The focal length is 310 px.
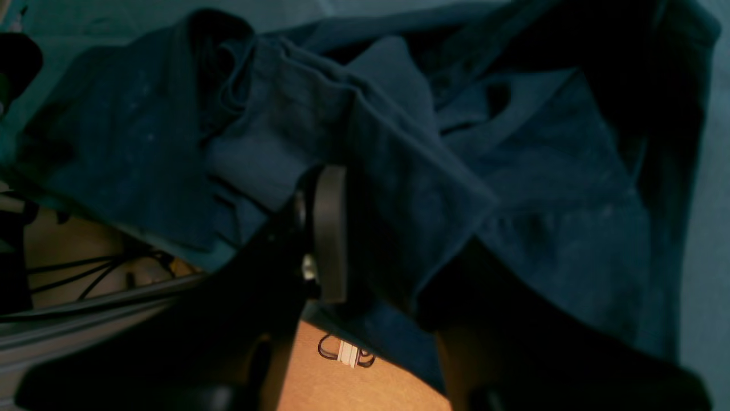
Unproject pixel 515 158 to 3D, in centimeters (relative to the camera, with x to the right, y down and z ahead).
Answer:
(6.4, -2.0, 13.5)

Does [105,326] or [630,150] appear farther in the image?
[105,326]

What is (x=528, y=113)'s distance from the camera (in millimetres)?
126

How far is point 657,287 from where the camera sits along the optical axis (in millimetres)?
119

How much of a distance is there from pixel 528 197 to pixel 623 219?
34 millimetres

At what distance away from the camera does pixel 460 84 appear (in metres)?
0.13

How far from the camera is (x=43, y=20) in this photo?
1.117 ft

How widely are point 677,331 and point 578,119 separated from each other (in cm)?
9.1

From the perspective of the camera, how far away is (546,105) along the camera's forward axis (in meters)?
0.13

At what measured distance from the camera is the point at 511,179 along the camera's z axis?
13.3cm

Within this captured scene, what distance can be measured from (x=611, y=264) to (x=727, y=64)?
9.5 centimetres

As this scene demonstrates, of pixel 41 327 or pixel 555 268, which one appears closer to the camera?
pixel 555 268

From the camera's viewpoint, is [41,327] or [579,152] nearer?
[579,152]

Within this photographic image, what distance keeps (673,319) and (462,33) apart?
0.462ft

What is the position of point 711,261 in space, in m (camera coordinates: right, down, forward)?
(0.136, 0.022, 0.121)

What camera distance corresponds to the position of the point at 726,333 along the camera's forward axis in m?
0.12

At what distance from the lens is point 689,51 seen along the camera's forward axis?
102 millimetres

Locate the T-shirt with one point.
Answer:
(399,142)
